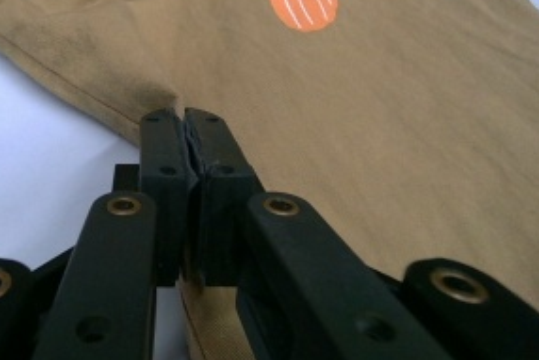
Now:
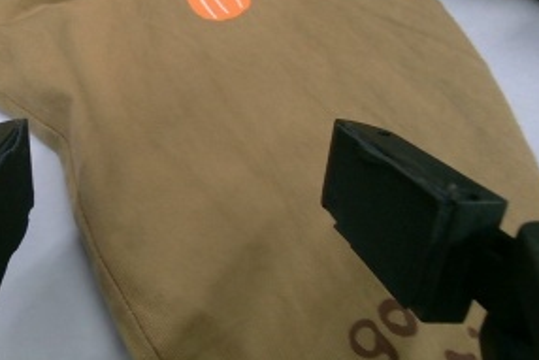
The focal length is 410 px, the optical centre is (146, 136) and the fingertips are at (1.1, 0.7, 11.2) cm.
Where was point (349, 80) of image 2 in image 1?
[455, 113]
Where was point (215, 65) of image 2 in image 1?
[297, 81]
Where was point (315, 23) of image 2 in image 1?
[412, 45]
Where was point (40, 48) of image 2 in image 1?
[117, 41]
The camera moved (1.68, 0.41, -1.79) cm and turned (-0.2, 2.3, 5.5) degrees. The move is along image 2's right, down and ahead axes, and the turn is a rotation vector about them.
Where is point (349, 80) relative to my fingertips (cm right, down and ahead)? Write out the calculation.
In image 1: (455, 113)
Lens distortion: small
Without the rotation = (455, 113) rotated by (0.2, -2.3, -5.5) degrees = (427, 84)
Parallax in x = 427 − 349 = 78 px
Pixels from centre = 427 − 146 = 281 px
Depth = (focal length × move right − pixels from centre × move ahead) ÷ parallax = (410 × 1.68 − 281 × (-1.79)) ÷ 78 = (688.8 − (-502.99)) ÷ 78 = 1191.79 ÷ 78 = 15.3 cm
Right of the camera = (x − centre x) × depth ÷ focal length = (349 − 146) × 15.3 ÷ 410 = 7.6 cm
Down from the camera = (y − centre y) × depth ÷ focal length = (80 − 136) × 15.3 ÷ 410 = -2.1 cm
Offset = (right, down, depth) − fingertips = (7.6, -2.1, 15.3) − (1.1, 0.7, 11.2) = (6.5, -2.8, 4.1) cm
Would closing now pinch that exact spot? no
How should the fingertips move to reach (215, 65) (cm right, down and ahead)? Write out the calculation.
In image 1: (297, 81)
Lens distortion: small
Without the rotation = (297, 81) rotated by (0.2, -2.3, -5.5) degrees = (273, 67)
Parallax in x = 273 − 215 = 58 px
Pixels from centre = 273 − 146 = 127 px
Depth = (focal length × move right − pixels from centre × move ahead) ÷ parallax = (410 × 1.68 − 127 × (-1.79)) ÷ 58 = (688.8 − (-227.33)) ÷ 58 = 916.13 ÷ 58 = 15.8 cm
Right of the camera = (x − centre x) × depth ÷ focal length = (215 − 146) × 15.8 ÷ 410 = 2.7 cm
Down from the camera = (y − centre y) × depth ÷ focal length = (65 − 136) × 15.8 ÷ 410 = -2.7 cm
Offset = (right, down, depth) − fingertips = (2.7, -2.7, 15.8) − (1.1, 0.7, 11.2) = (1.6, -3.4, 4.6) cm
Would closing now pinch that exact spot? no
